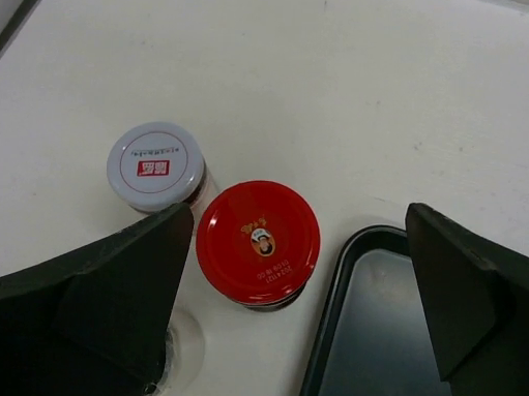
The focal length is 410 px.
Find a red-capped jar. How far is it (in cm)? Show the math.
Pixel: (259, 232)
Endpoints: (203, 215), (313, 270)
Size in pixels = √((313 − 203)² + (270 − 215)²) = 123 px
Physical size ≈ 6.5 cm
Distance from the camera = focal length × physical size ÷ size in pixels = 410 × 6.5 ÷ 123 = 21.7 cm
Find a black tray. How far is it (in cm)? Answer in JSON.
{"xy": [372, 363], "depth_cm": 31.6}
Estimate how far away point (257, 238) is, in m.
0.21
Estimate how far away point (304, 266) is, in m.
0.21
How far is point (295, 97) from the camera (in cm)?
40.1
